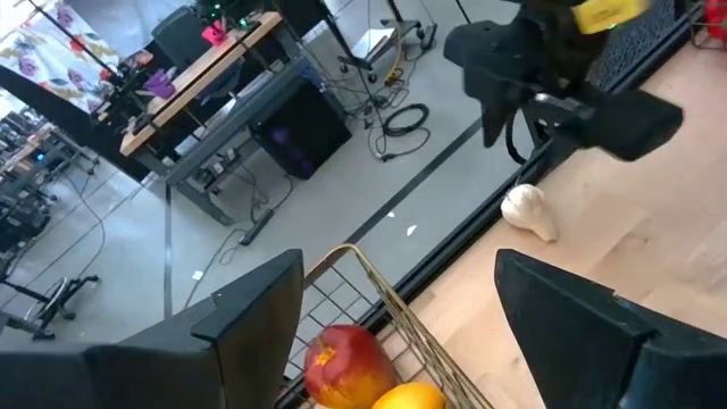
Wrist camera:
Operator: The garlic seen at (526, 214), relative to the gripper: left side or right side? Return JSON.
Robot: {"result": "right"}
Operator: Left or right: which way must the jaws travel to line up with the red apple seen at (349, 370)? Return JSON.
Robot: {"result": "left"}
Operator: How far forward must the end effector still travel before its fingertips draw even with the garlic seen at (526, 214) in cm? Return JSON.
Robot: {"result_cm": 25.6}
Operator: Report the red apple seen at (349, 370)'s offset above or below the gripper's aim line in the gripper's frame. (in cm) Return JSON. Positive means down.
Robot: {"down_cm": 18.7}
Operator: Determine if the end effector, advanced 33 cm along its pointing direction, would still be short of the red apple seen at (349, 370). Return JSON.
Robot: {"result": false}
